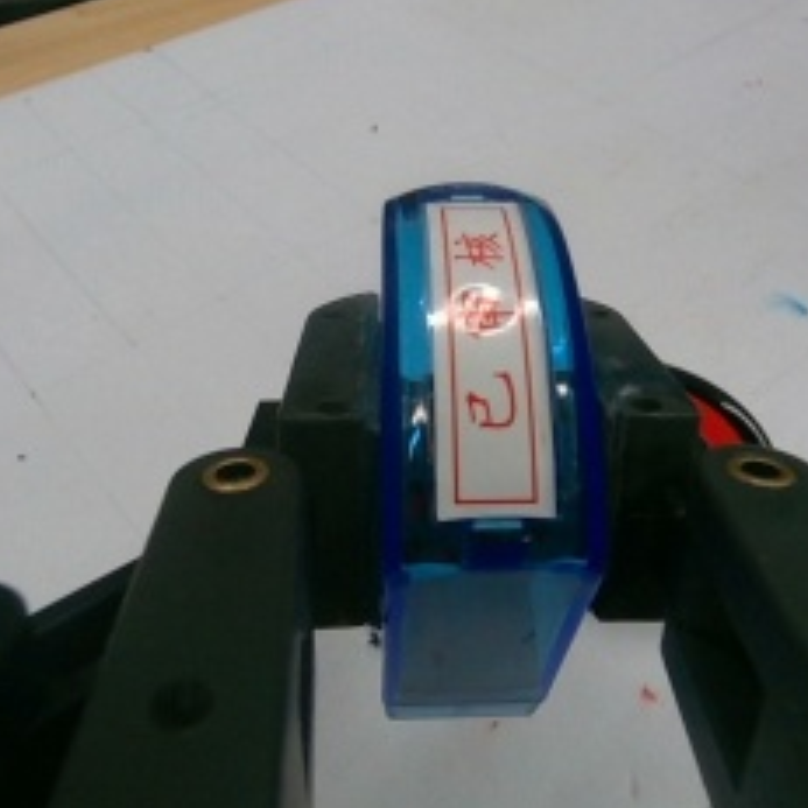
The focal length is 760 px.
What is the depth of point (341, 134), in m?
0.288
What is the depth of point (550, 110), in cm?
30.5
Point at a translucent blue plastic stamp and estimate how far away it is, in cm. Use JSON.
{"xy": [494, 452], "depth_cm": 8.5}
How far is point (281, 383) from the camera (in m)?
0.213
